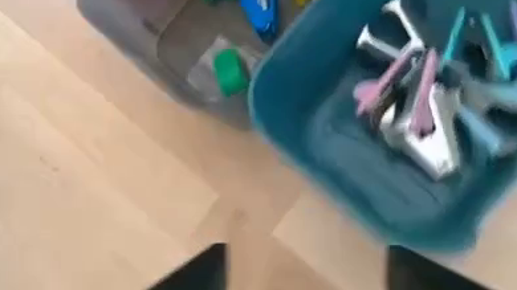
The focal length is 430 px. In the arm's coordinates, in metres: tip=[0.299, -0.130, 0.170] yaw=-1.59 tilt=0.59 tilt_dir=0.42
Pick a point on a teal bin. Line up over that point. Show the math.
Teal bin: pixel (424, 213)
Going straight down, the gripper lands at: (363, 263)
Error right in the image ≈ 0.040 m
Error up in the image ≈ 0.032 m
Image right, in the arm's axes = (cos(yaw), sin(yaw)) = (cos(-1.59), sin(-1.59)) = (-0.019, -1.000)
Image up, in the arm's axes = (-sin(yaw), cos(yaw)) = (1.000, -0.019)
Move = error right × image right + error up × image up = 0.040 × (-0.019, -1.000) + 0.032 × (1.000, -0.019) = (0.031, -0.041) m
New position = tip + move = (0.299, -0.130) + (0.031, -0.041) = (0.330, -0.171) m
Length of the move = √(0.031² + (-0.041)²) = 0.051 m
Lined up before moving (within 0.02 m)? 0.051 ≥ 0.02, so no
